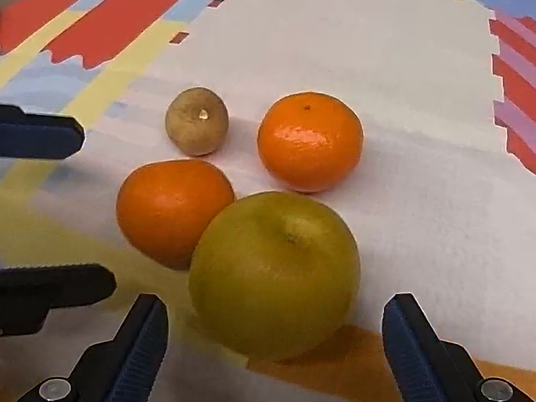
Prompt: Which would a lidar pulse from the camera bounce back from sooner: the small orange near (310,139) or the large yellow-green fruit near (274,277)?
Response: the large yellow-green fruit

Prompt: Reading the image from its top edge downward, does the large yellow-green fruit near (274,277) come before the small orange near (310,139)?
Response: no

